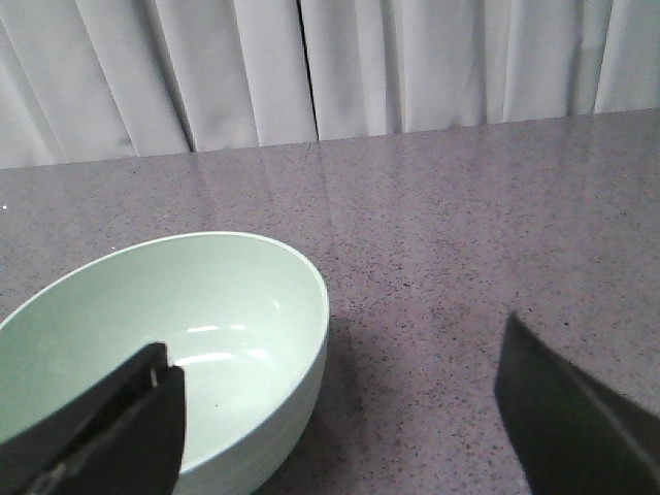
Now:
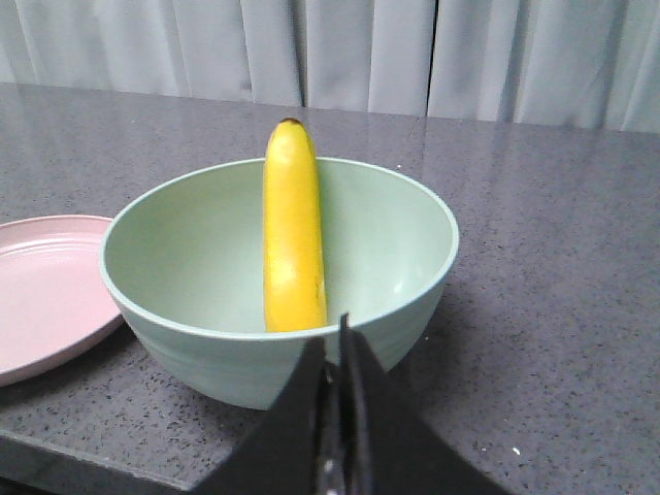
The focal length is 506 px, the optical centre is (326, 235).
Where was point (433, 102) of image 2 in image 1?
[322, 125]
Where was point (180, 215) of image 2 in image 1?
[46, 354]
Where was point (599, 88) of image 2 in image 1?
[475, 85]
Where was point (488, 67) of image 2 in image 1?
[366, 83]
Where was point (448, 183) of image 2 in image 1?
[347, 216]
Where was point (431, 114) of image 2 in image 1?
[323, 138]
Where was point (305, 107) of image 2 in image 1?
[194, 152]
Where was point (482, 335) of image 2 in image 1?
[400, 399]
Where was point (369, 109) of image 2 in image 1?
[260, 143]
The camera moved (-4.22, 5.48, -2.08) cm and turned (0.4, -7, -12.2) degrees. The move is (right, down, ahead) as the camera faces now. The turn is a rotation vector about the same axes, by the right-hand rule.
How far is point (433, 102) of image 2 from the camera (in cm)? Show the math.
Match in image 1: (322, 125)
Lens distortion: small
Without the rotation = (322, 125) rotated by (-0.4, 7, 12.2) degrees = (407, 136)
Disparity in y = 136 - 102 = 34 px
Pixels from centre = 136 - 235 = -99 px
Depth = (focal length · move down - pixels from centre · move ahead) / disparity = (506 · 5.48 - (-99) · (-2.08)) / 34 = (2772.88 - 205.92) / 34 = 2566.96 / 34 = 75.5 cm
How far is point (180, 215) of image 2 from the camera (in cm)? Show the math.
Match in image 1: (46, 354)
Lens distortion: small
Without the rotation = (46, 354) rotated by (-0.4, 7, 12.2) degrees = (104, 299)
Disparity in y = 299 - 215 = 84 px
Pixels from centre = 299 - 235 = 64 px
Depth = (focal length · move down - pixels from centre · move ahead) / disparity = (506 · 5.48 - 64 · (-2.08)) / 84 = (2772.88 - (-133.12)) / 84 = 2906 / 84 = 34.6 cm
